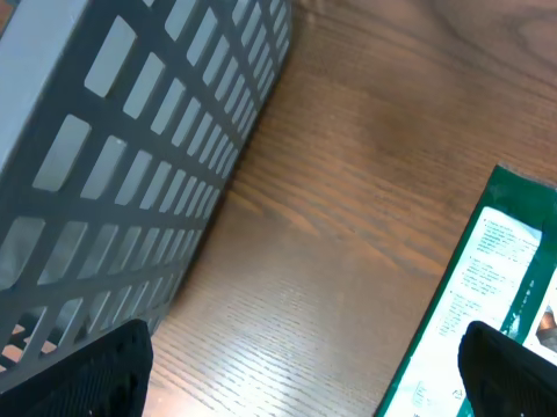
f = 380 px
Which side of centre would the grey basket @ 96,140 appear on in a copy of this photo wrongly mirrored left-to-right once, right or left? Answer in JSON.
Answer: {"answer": "right"}
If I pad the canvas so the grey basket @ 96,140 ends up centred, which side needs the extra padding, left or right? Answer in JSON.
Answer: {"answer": "left"}
